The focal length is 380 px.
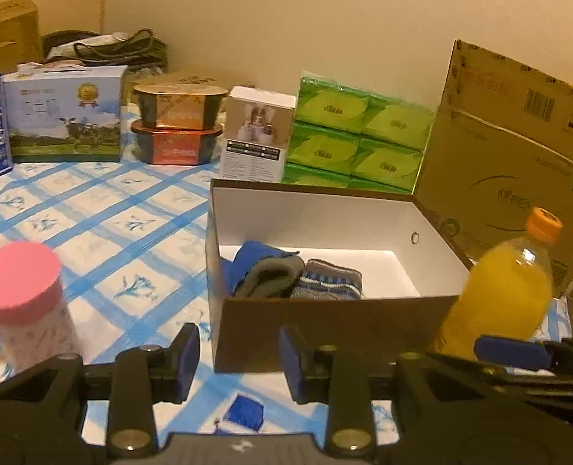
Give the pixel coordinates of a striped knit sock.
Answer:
[328, 280]

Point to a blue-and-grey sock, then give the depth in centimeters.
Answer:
(263,269), 45.1 centimeters

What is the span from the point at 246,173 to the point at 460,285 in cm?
48.3

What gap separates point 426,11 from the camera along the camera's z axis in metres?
0.989

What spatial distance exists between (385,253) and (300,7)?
0.956 m

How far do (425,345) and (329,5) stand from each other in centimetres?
112.3

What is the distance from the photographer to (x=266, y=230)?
59.2 centimetres

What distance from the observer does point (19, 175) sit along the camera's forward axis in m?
0.650

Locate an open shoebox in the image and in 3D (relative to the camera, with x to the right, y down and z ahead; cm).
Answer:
[333,324], at (4.9, 9.3, 37.5)

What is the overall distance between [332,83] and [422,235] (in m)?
0.318

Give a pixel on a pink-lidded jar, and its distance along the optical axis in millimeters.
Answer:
(20, 299), 251 millimeters

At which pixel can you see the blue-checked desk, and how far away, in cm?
(91, 234), 54.4 cm

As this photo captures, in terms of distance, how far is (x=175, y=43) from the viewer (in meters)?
1.396

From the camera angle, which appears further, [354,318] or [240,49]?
[240,49]

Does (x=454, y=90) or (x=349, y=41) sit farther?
(x=349, y=41)

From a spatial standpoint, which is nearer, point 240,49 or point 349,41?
point 349,41

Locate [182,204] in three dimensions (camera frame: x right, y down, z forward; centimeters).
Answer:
(-19.0, -5.3, 67.4)

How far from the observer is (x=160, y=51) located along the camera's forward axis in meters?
1.356

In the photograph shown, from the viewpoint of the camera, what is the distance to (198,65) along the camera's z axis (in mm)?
1402

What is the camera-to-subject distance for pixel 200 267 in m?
0.536

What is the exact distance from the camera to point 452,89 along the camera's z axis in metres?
0.602

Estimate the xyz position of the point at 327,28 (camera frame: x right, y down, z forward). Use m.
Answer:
(0.155, -0.696, 1.152)
